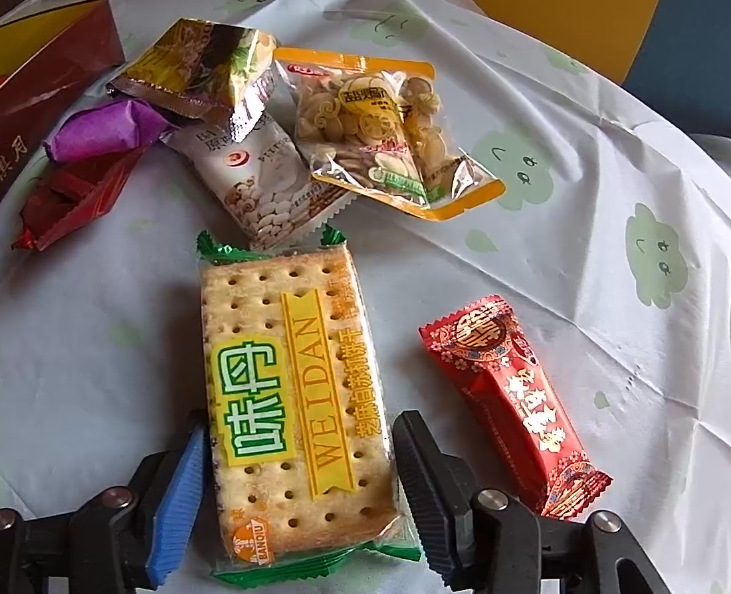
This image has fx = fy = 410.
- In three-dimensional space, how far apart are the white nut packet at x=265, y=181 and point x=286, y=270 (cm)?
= 4.1
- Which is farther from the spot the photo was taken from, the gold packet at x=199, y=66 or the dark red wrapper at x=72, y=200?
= gold packet
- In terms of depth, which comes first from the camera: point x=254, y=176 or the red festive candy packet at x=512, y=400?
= red festive candy packet at x=512, y=400
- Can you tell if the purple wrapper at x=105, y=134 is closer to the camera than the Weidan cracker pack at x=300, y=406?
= Nope.
